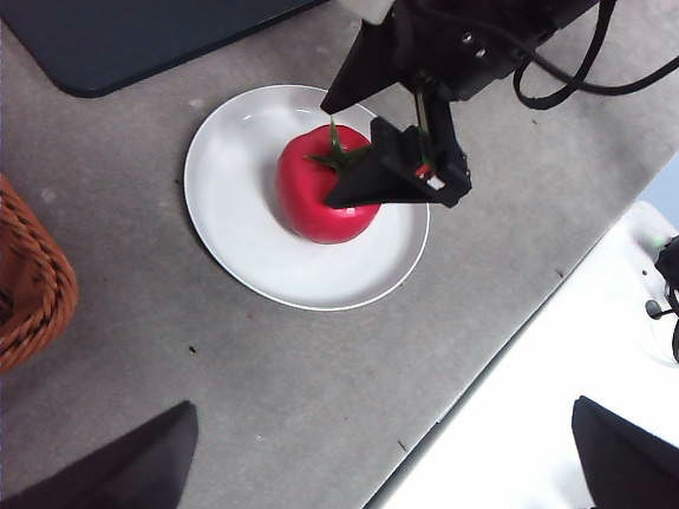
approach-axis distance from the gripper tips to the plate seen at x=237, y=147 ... 12.3 inches
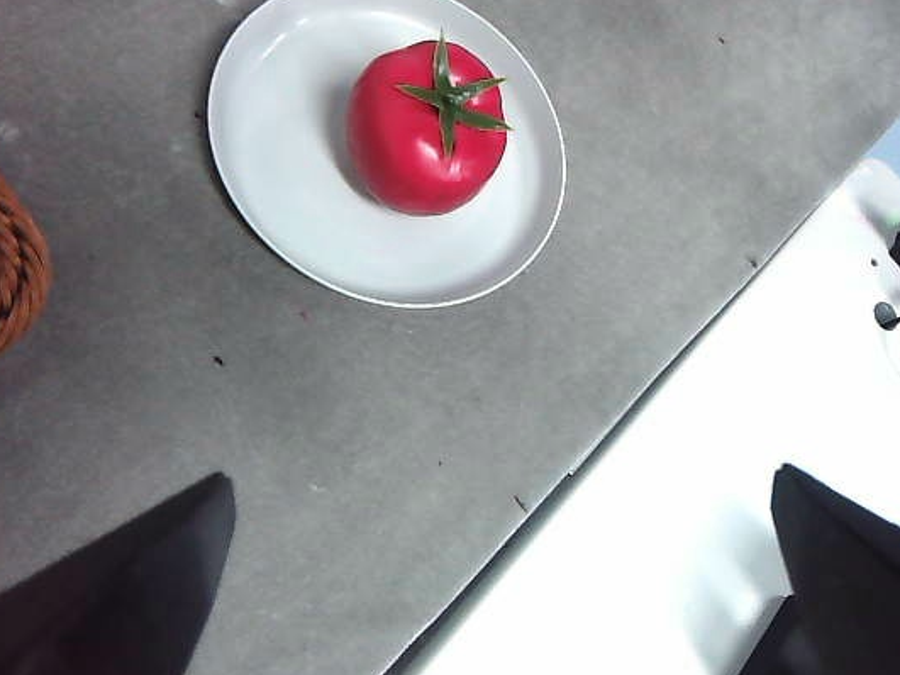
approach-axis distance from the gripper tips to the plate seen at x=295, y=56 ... 12.5 inches
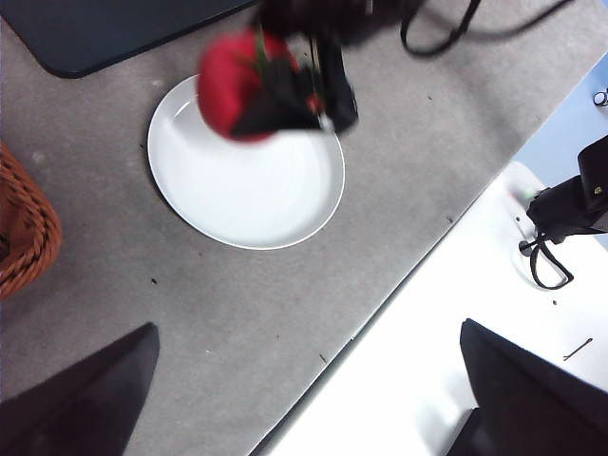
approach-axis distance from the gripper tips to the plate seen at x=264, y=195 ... 11.4 inches
